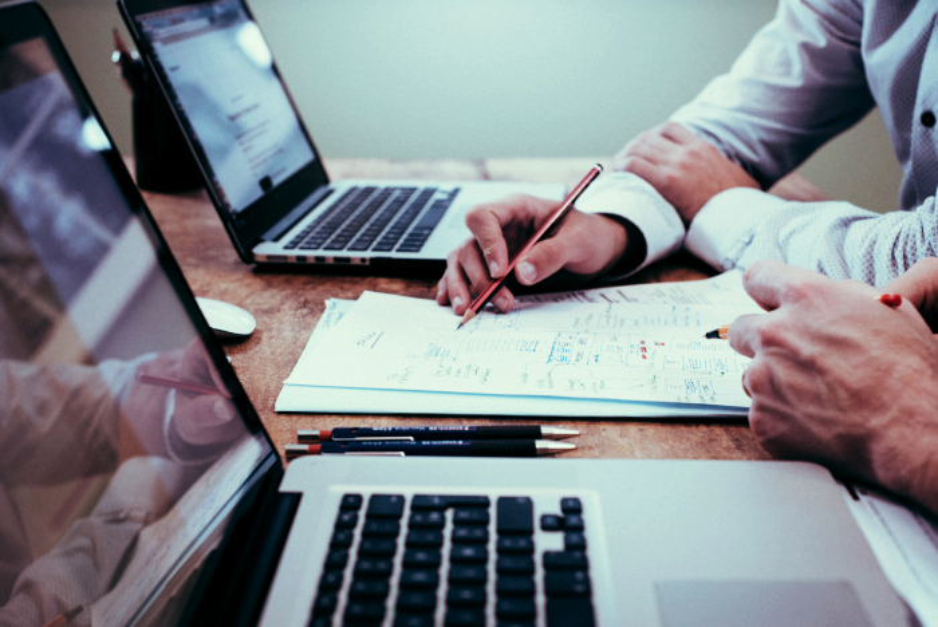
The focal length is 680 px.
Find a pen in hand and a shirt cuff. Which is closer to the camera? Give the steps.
Pen in hand: at (882, 299), depth ≈ 33.5 cm
Shirt cuff: at (637, 212), depth ≈ 52.7 cm
Compare the depths: 33.5 < 52.7
Closer to the camera: pen in hand
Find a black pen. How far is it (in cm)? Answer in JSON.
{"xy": [437, 448], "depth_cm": 33.1}
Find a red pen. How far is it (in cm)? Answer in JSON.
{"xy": [531, 244], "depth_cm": 46.1}
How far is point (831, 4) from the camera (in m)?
0.617
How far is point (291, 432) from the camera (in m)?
0.357
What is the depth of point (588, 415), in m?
0.358
